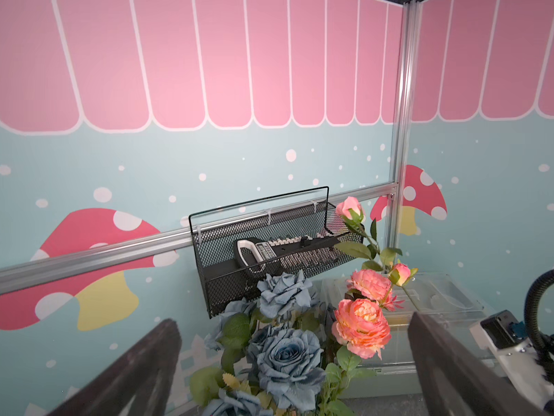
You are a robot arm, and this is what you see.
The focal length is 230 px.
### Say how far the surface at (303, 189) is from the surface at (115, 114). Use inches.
17.5 inches

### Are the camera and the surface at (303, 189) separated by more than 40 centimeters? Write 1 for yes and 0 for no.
1

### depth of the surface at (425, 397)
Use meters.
0.084 meters

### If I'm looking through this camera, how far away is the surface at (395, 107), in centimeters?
73.2 centimeters

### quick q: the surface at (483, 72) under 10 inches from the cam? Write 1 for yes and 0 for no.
0

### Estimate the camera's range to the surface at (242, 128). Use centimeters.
55.0 centimeters

